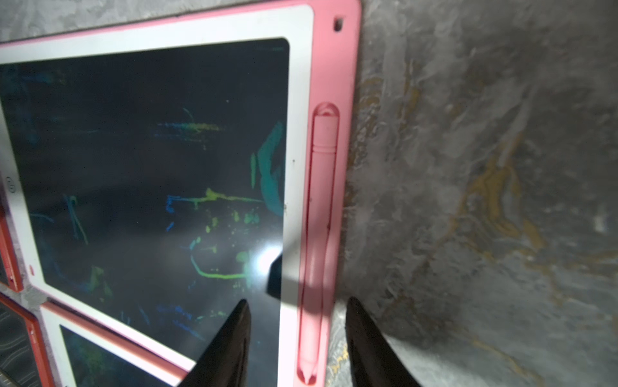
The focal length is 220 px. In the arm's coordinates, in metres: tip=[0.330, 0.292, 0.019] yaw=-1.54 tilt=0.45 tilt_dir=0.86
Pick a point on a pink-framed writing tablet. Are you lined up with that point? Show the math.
Pink-framed writing tablet: pixel (151, 151)
Spot straight below the gripper: (306, 304)
Gap right in the picture ≈ -0.085 m
Gap up in the picture ≈ 0.066 m
Picture right, in the arm's axes = (cos(yaw), sin(yaw)) = (cos(-1.54), sin(-1.54)) = (0.031, -1.000)
Picture up, in the arm's axes = (-sin(yaw), cos(yaw)) = (1.000, 0.031)
Move = gap right × picture right + gap up × picture up = -0.085 × (0.031, -1.000) + 0.066 × (1.000, 0.031) = (0.063, 0.087) m
New position = tip + move = (0.330, 0.292) + (0.063, 0.087) = (0.393, 0.379) m
Length of the move = √(0.063² + 0.087²) = 0.107 m
Lined up (within 0.02 m)? 0.107 ≥ 0.02, so no
